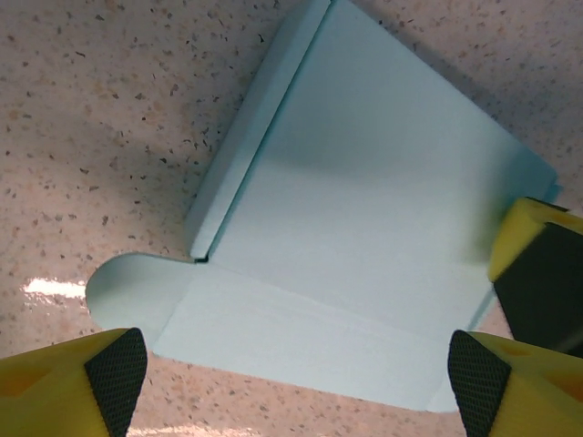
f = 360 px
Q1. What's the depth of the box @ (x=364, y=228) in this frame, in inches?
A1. 5.7

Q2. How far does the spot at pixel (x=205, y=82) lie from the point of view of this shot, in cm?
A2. 14.8

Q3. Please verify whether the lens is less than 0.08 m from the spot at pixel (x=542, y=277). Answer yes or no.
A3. no

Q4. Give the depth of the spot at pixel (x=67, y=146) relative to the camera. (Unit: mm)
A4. 138

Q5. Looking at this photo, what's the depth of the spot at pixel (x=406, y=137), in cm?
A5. 14.1

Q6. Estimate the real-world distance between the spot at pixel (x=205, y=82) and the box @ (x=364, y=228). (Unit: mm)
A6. 90

